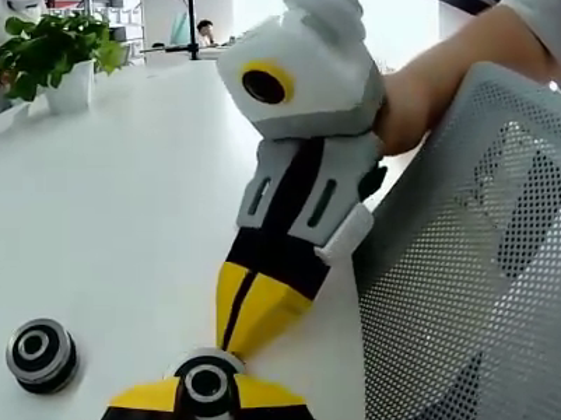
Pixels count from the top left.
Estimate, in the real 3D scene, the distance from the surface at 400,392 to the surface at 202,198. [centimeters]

~22.9 centimetres

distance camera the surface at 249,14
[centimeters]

~419.5 centimetres

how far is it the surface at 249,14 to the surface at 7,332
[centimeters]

~529.0 centimetres

